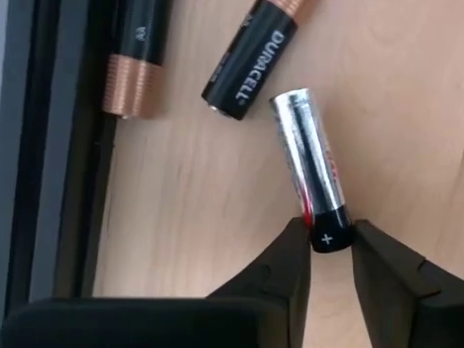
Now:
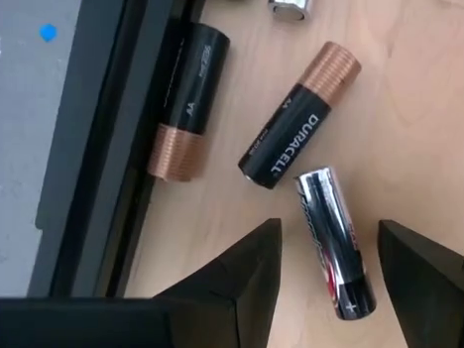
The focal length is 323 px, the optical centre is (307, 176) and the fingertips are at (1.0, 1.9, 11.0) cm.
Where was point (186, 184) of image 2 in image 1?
[150, 122]
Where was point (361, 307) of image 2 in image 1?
[337, 240]
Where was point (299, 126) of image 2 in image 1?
[263, 45]
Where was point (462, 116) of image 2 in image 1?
[443, 27]
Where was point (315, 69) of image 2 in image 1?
out of view
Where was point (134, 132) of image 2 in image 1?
[78, 64]
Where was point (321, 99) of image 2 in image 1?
[286, 14]
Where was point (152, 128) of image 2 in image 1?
[100, 61]
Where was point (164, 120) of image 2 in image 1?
[113, 50]
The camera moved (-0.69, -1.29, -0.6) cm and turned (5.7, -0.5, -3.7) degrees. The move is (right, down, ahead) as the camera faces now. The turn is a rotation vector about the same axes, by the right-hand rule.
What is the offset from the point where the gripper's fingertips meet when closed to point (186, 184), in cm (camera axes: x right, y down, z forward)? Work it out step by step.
Same point in image 1: (150, 122)
Lens distortion: small
Without the rotation = (150, 122) rotated by (-5.7, 0.5, 3.7) degrees = (158, 145)
Parallax in y = 145 - 184 = -39 px
Pixels from centre = 145 - 176 = -31 px
Depth = (focal length × move down - pixels from centre × move ahead) / parallax = (323 × (-1.29) - (-31) × (-0.6)) / (-39) = (-416.67 - 18.6) / (-39) = -435.27 / (-39) = 11.2 cm
Right of the camera = (x - centre x) × depth / focal length = (186 - 307) × 11.2 / 323 = -4.2 cm
Down from the camera = (y - centre y) × depth / focal length = (184 - 176) × 11.2 / 323 = 0.3 cm
Offset = (right, down, depth) - fingertips = (-4.2, 0.3, 11.2) - (1.0, 1.9, 11.0) = (-5.2, -1.6, 0.2) cm
Would closing now pinch that exact spot? no
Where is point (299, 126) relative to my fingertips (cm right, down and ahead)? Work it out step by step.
Same point in image 1: (263, 45)
Lens distortion: small
Without the rotation = (263, 45) rotated by (-5.7, 0.5, 3.7) degrees = (275, 79)
Parallax in y = 79 - 126 = -47 px
Pixels from centre = 79 - 176 = -97 px
Depth = (focal length × move down - pixels from centre × move ahead) / parallax = (323 × (-1.29) - (-97) × (-0.6)) / (-47) = (-416.67 - 58.2) / (-47) = -474.87 / (-47) = 10.1 cm
Right of the camera = (x - centre x) × depth / focal length = (299 - 307) × 10.1 / 323 = -0.3 cm
Down from the camera = (y - centre y) × depth / focal length = (126 - 176) × 10.1 / 323 = -1.6 cm
Offset = (right, down, depth) - fingertips = (-0.3, -1.6, 10.1) - (1.0, 1.9, 11.0) = (-1.3, -3.5, -0.9) cm
Would closing now pinch that exact spot? no
